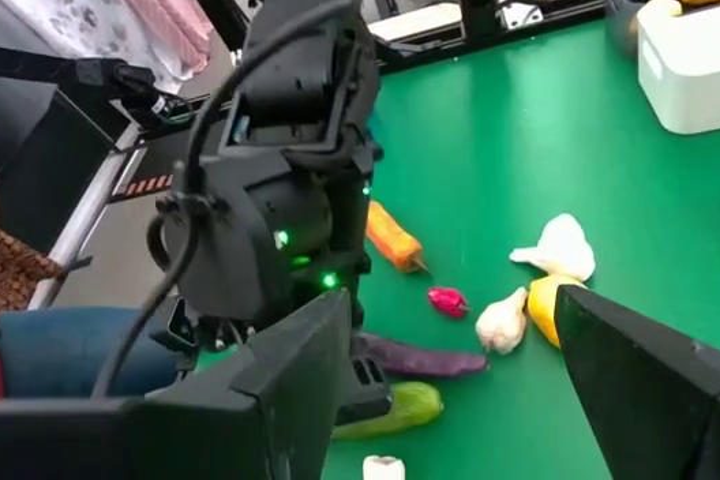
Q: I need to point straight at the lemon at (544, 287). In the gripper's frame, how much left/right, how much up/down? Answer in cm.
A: 10.4 cm to the right and 11.5 cm down.
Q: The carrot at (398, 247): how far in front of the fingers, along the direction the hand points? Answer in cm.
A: 32.2 cm.
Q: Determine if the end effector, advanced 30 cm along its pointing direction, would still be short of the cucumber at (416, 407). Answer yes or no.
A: No.
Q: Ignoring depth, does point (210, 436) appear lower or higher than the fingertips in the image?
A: Lower.
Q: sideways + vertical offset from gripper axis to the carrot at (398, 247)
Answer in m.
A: 0.017 m to the left and 0.118 m down.
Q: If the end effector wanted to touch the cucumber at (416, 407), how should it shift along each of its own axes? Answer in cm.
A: 0.2 cm to the left, 19.1 cm down and 17.6 cm forward.
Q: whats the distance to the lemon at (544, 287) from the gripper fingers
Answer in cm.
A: 27.7 cm.
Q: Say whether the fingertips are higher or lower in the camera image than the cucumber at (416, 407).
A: Higher.
